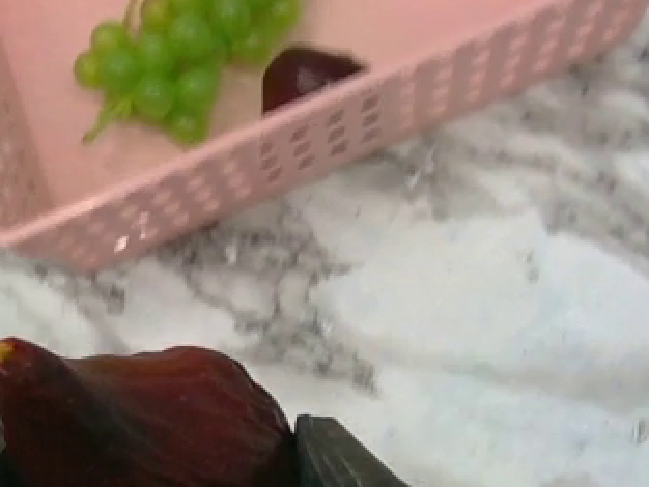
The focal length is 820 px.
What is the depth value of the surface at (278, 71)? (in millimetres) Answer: Around 349 millimetres.
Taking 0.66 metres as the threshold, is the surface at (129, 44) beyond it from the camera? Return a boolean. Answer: False
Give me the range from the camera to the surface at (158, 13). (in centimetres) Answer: It's 37.0 centimetres away.
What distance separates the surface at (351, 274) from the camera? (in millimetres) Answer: It's roughly 366 millimetres from the lens.
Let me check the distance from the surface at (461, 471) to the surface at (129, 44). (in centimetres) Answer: Estimated: 23.6 centimetres.
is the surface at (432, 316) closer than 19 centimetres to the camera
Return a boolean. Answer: False
